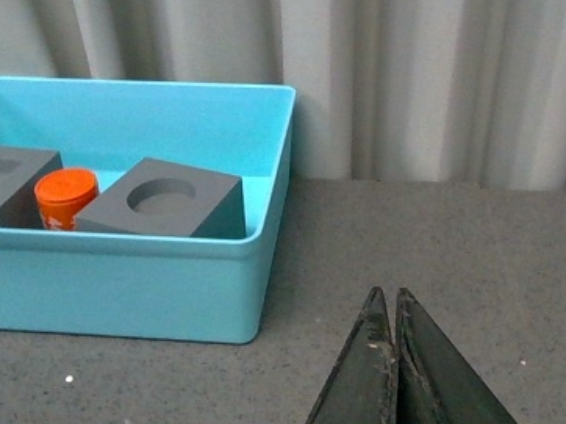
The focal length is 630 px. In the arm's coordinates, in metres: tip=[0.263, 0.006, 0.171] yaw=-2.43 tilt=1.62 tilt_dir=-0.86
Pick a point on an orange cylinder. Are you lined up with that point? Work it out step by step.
Orange cylinder: pixel (64, 191)
Going straight down, the gripper lands: below the picture
Offset right in the picture ~ -0.204 m
Offset up in the picture ~ 0.322 m
Picture right, in the arm's axes = (cos(yaw), sin(yaw)) = (cos(-2.43), sin(-2.43)) = (-0.757, -0.653)
Picture up, in the arm's axes = (-sin(yaw), cos(yaw)) = (0.653, -0.757)
Move = offset right * picture right + offset up * picture up = -0.204 * (-0.757, -0.653) + 0.322 * (0.653, -0.757) = (0.365, -0.111) m
Target = tip + move = (0.263, 0.006) + (0.365, -0.111) = (0.628, -0.105) m
Distance to move = sqrt(0.365**2 + (-0.111)**2) = 0.382 m
Lined up (within 0.02 m)? 0.382 >= 0.02, so no
